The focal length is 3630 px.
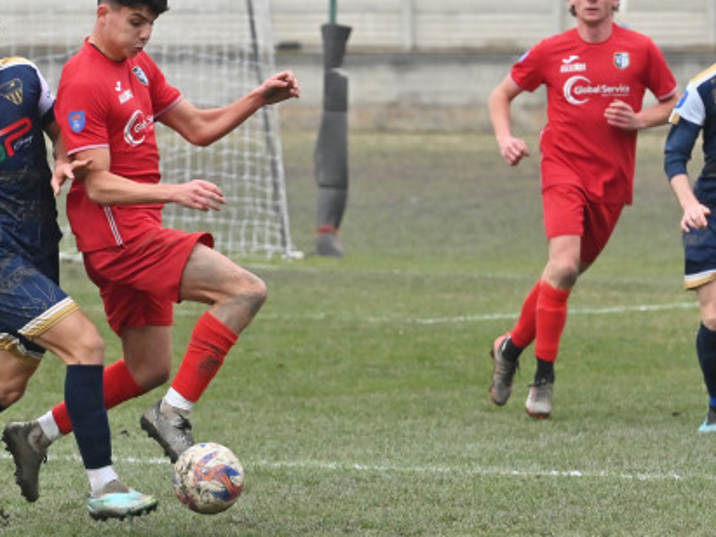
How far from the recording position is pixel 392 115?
55.5 metres

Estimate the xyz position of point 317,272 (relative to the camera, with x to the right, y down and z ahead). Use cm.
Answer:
(-32, 3, 2890)

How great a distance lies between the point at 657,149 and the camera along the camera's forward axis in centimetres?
4866

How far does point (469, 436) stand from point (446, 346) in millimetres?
5897

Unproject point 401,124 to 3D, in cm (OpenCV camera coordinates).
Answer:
(66, -219, 5535)

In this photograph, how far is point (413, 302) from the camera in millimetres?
25505

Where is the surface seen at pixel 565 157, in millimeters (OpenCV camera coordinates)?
(987, -526, 17306)

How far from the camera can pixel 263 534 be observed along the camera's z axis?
1128 centimetres

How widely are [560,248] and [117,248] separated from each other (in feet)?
16.8

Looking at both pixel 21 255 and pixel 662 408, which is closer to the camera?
pixel 21 255

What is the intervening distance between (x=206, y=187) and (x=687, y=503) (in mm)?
1969

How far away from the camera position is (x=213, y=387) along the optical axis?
735 inches

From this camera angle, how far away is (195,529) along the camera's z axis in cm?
1157

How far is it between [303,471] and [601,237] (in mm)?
4310

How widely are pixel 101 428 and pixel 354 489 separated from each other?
158 cm

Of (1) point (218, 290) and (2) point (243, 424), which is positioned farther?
(2) point (243, 424)

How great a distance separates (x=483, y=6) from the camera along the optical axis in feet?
189

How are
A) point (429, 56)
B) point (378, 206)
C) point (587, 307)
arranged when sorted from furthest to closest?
point (429, 56) > point (378, 206) > point (587, 307)

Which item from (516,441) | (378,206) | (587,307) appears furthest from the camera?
(378,206)

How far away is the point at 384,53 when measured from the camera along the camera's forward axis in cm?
5672

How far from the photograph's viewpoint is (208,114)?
1307 cm

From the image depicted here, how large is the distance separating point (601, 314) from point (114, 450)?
374 inches

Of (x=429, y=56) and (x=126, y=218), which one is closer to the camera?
(x=126, y=218)
